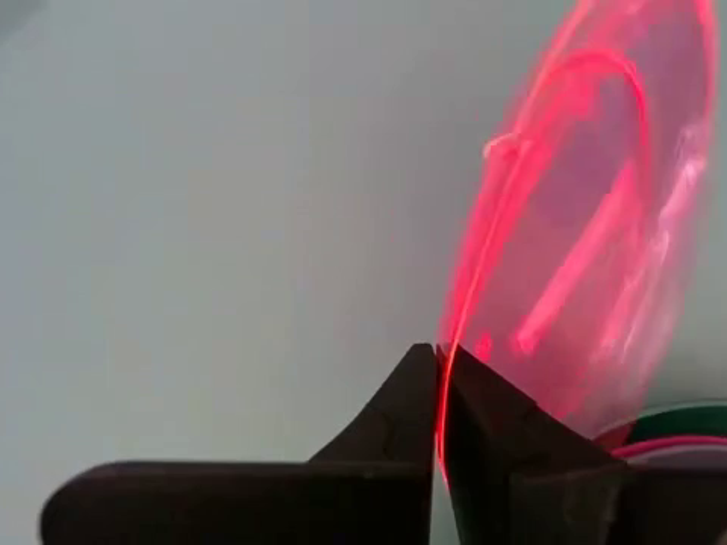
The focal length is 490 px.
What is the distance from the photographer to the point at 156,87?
0.749 ft

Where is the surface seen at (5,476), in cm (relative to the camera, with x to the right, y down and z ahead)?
(-15.3, 8.7, 21.4)

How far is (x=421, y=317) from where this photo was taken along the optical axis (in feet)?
0.73

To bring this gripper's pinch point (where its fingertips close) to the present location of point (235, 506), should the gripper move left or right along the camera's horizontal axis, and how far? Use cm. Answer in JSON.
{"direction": "left", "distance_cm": 2.4}

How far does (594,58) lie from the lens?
0.770 ft

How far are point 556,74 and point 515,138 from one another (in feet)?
0.13

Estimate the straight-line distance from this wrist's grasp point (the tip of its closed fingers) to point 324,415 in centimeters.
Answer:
12.3

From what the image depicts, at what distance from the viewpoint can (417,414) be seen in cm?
7.0

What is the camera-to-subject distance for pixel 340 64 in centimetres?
23.2

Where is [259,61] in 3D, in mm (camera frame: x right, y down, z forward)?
(-48, -98, 231)

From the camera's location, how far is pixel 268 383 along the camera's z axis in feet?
0.72

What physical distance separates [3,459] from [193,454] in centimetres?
7.9

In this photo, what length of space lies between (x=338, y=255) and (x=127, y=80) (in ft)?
0.41

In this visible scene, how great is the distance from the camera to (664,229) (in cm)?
23.2

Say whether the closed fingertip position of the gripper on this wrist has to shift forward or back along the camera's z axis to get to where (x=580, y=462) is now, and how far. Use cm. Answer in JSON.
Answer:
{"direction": "back", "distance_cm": 5.2}

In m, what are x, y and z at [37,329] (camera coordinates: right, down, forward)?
(-0.142, 0.025, 0.218)

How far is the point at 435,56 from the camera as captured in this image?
235mm

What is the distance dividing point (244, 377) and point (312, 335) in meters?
0.04

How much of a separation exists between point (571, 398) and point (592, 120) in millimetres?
133

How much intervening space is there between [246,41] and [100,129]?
7.7 centimetres

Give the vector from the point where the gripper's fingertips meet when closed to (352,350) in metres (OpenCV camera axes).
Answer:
(-0.020, 0.015, 0.113)

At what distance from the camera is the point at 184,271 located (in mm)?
222
